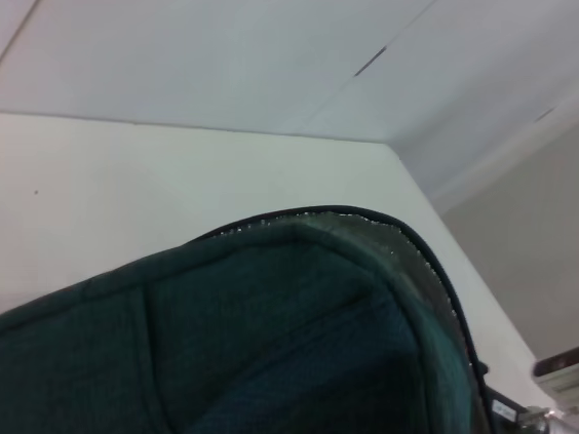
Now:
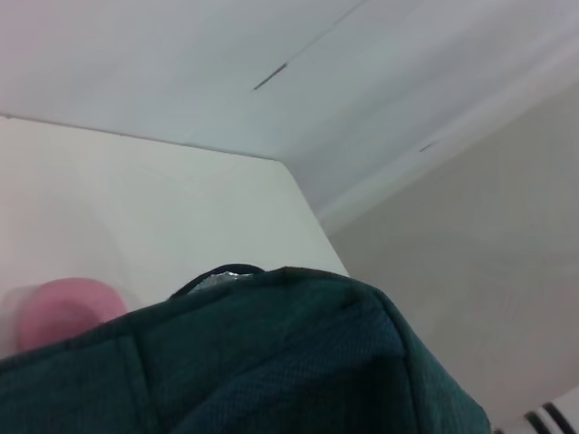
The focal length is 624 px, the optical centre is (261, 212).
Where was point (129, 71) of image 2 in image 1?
[236, 72]
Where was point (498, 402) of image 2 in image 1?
out of view
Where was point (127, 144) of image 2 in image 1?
[238, 139]
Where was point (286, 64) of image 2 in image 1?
[384, 48]
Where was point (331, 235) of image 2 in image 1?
[445, 215]
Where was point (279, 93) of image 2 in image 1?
[379, 78]
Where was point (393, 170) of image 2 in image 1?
[508, 145]
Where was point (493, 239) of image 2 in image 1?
out of view
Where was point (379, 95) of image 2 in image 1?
[484, 69]
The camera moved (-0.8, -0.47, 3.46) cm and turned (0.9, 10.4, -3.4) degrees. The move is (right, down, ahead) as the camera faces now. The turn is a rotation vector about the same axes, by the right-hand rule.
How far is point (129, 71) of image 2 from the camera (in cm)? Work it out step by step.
Match in image 1: (236, 72)
Lens distortion: small
Corrected for the turn = (236, 72) rotated by (-0.9, -10.4, 3.4) degrees = (129, 75)
Shift in y = 75 - 71 = 4 px, too small to triangulate
Depth by eye ≈ 49.5 cm
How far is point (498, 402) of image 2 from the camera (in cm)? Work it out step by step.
Match in image 1: out of view, so can't triangulate
Depth by eye ≈ 139.3 cm
